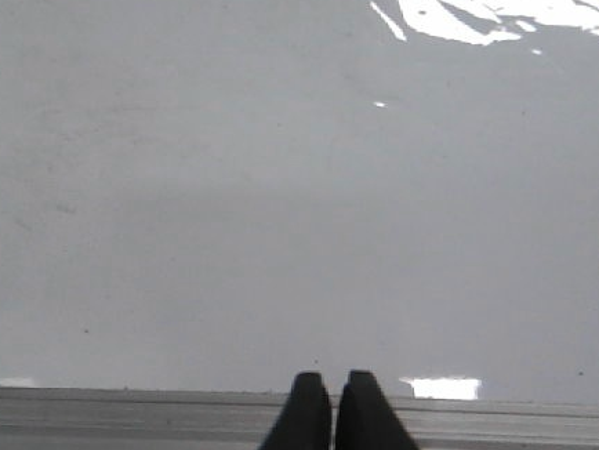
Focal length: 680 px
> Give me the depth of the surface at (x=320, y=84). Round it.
19 cm
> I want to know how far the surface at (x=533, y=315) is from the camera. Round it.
18 cm
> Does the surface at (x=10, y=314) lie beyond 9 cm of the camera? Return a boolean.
true
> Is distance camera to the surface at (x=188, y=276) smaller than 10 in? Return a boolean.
true
